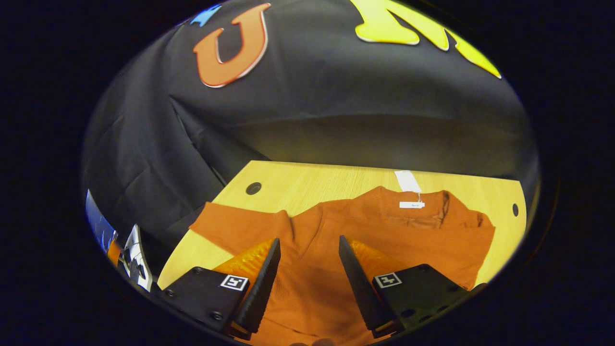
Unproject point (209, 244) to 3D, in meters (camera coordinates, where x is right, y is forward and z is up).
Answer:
(-0.256, 0.305, -0.200)

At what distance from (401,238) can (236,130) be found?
1.729ft

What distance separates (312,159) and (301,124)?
139 millimetres

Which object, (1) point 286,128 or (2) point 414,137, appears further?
(1) point 286,128

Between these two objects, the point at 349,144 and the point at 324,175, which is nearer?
the point at 349,144

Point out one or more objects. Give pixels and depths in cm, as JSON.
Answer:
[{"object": "wooden table", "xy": [312, 185], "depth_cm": 40.1}, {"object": "orange garment", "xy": [384, 230], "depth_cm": 23.2}]

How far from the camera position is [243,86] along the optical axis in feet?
0.94

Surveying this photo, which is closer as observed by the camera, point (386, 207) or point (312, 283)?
point (312, 283)

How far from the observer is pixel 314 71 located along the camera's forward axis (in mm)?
230

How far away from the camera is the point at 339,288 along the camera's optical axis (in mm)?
180

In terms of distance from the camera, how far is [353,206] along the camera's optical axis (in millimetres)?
303

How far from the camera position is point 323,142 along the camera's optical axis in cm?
37.3

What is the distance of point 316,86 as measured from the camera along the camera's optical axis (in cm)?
25.4

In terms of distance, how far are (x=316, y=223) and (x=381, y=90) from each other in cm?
32.4

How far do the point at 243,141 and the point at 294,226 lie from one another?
361 mm

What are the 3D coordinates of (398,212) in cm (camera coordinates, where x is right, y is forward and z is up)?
(17.9, 26.0, -7.9)

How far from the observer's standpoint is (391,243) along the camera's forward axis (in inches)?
8.12

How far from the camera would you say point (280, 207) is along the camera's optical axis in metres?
0.37
